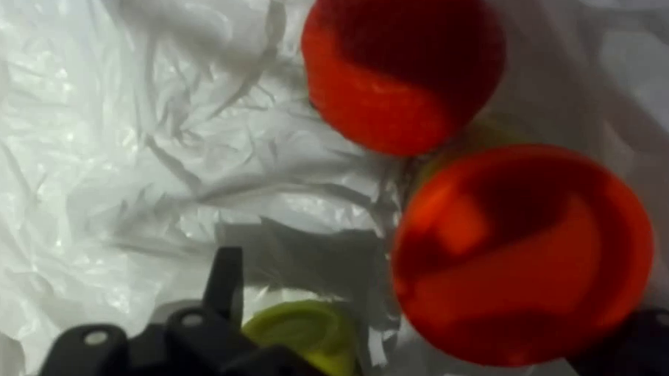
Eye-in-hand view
* **the orange-topped tub located at [520, 255] aperture needed (metres):** 0.05
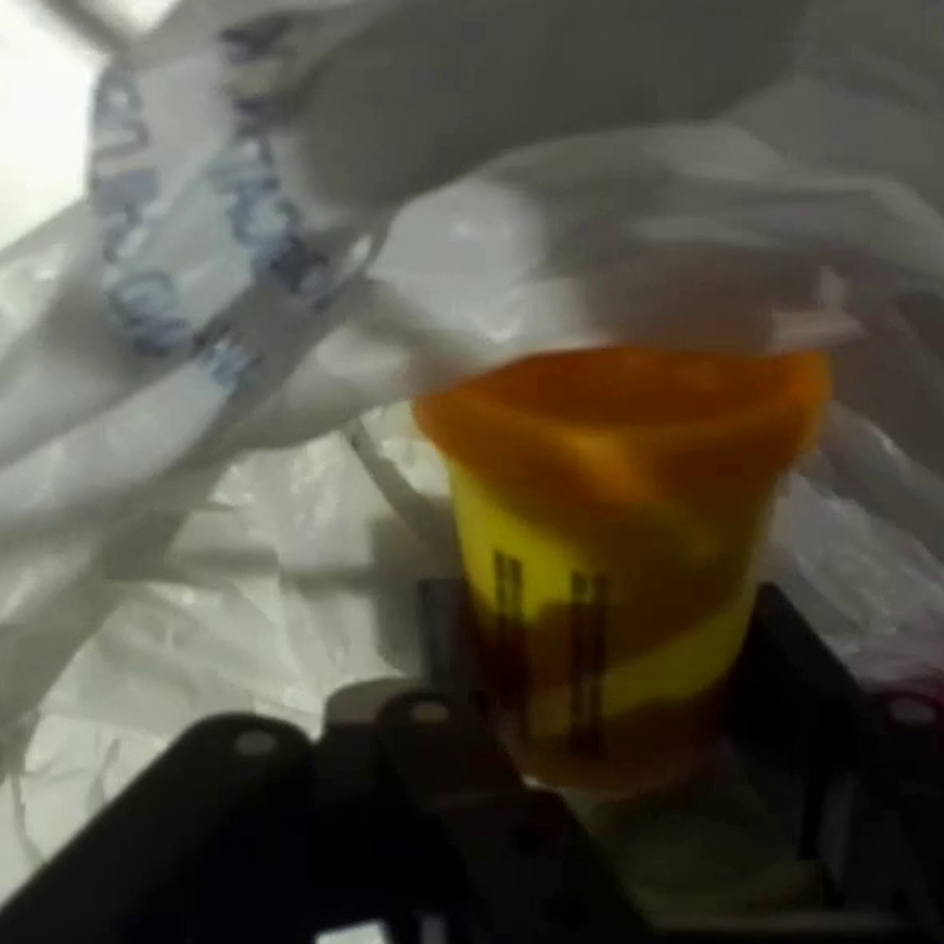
* **the orange lid located at [620, 445] aperture needed (metres):** 0.02
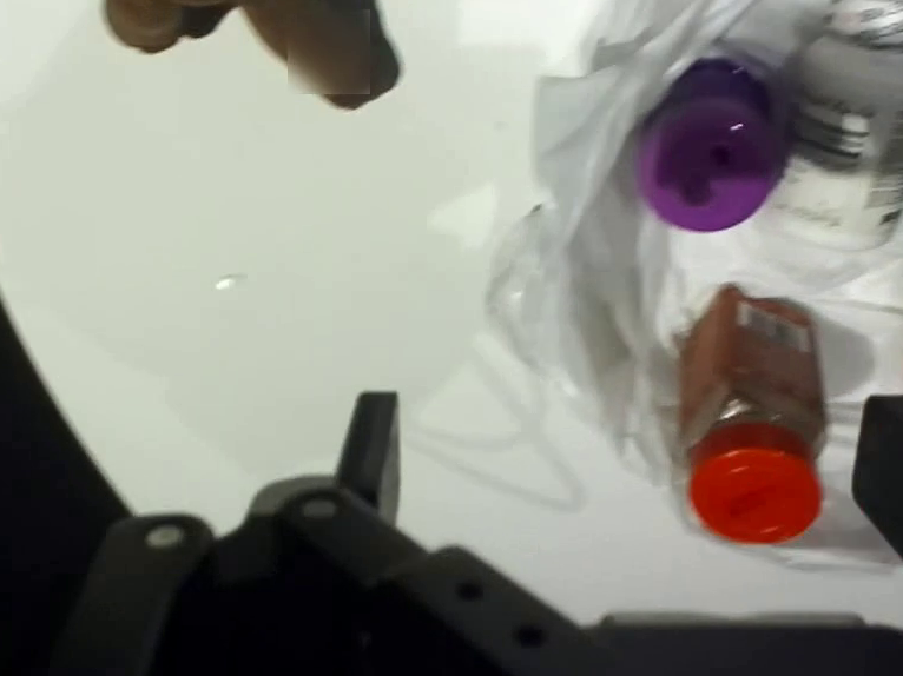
* **the purple container located at [709, 166] aperture needed (metres):** 0.05
